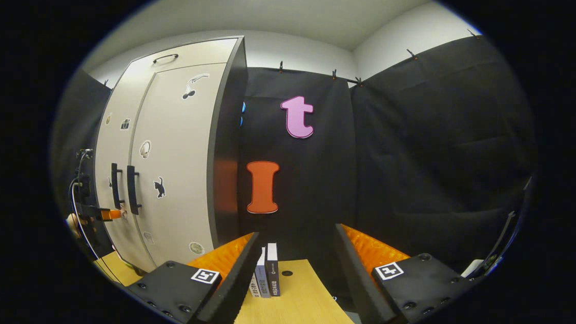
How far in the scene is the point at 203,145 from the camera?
352 mm

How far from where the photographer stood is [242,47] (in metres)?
0.44

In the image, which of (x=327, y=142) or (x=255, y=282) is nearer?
(x=255, y=282)

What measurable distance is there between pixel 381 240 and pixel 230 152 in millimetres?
933

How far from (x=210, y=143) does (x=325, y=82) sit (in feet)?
3.34

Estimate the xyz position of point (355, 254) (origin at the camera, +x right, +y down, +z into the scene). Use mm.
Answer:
(45, 72, 88)

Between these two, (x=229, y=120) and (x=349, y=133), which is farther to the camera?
(x=349, y=133)

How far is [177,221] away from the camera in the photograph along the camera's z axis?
1.043 ft

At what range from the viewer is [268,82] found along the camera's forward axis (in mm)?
966

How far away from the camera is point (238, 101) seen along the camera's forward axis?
23.00 inches

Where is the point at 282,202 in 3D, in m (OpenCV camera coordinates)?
(-0.033, 0.252, 0.878)

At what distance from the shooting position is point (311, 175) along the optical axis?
0.92 m

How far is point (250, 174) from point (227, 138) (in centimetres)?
40.1

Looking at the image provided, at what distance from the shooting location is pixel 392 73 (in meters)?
0.72

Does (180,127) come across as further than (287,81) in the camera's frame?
No

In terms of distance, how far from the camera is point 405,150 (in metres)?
0.69

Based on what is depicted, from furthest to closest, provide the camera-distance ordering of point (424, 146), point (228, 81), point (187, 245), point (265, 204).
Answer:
point (265, 204) > point (424, 146) > point (228, 81) > point (187, 245)

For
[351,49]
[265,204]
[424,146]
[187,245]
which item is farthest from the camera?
[351,49]

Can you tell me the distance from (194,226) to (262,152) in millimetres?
612

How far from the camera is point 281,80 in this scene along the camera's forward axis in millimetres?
982

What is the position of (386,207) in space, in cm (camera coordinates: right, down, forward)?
(53.8, 28.5, 75.1)

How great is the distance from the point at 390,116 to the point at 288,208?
84.0cm

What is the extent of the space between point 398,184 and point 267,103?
2.995 feet
